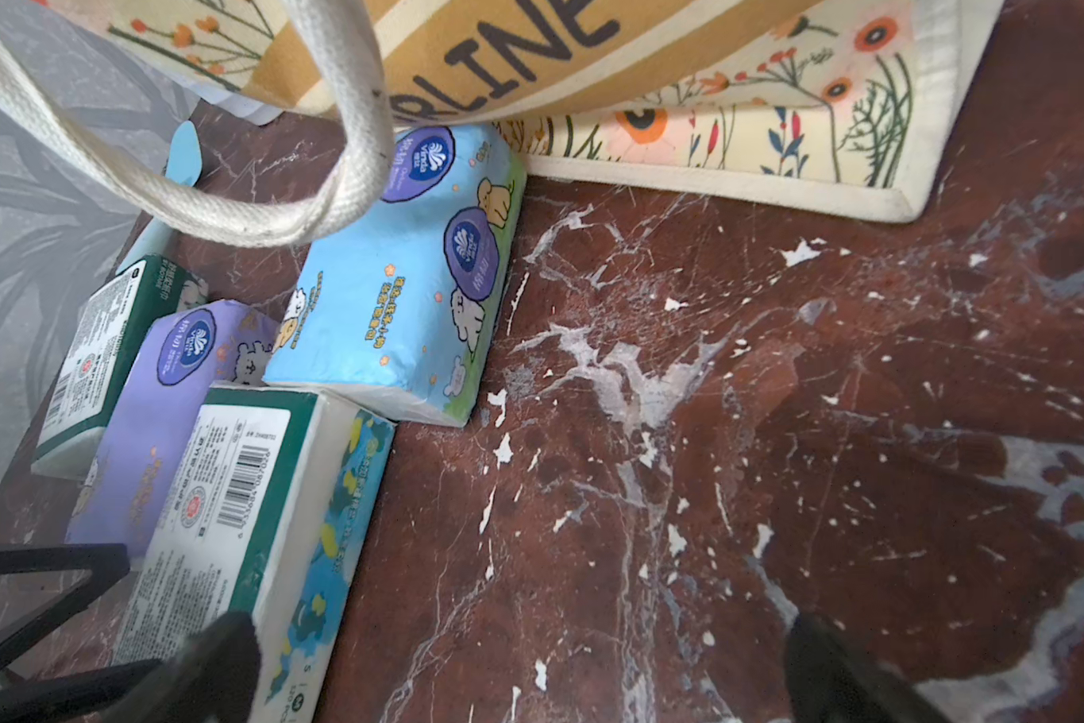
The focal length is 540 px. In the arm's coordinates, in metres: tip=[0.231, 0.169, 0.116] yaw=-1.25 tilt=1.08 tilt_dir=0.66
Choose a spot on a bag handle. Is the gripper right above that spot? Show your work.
Bag handle: at (233, 226)
Where the gripper would land: (692, 647)
Error right in the picture ≈ -0.099 m
Error up in the picture ≈ 0.112 m
Picture right, in the arm's axes = (cos(yaw), sin(yaw)) = (cos(-1.25), sin(-1.25)) = (0.315, -0.949)
Picture up, in the arm's axes = (-sin(yaw), cos(yaw)) = (0.949, 0.315)
Move = error right × picture right + error up × picture up = -0.099 × (0.315, -0.949) + 0.112 × (0.949, 0.315) = (0.075, 0.129) m
New position = tip + move = (0.231, 0.169) + (0.075, 0.129) = (0.306, 0.298) m
Distance to move = √(0.075² + 0.129²) = 0.149 m
Lined up (within 0.02 m)? 0.149 ≥ 0.02, so no
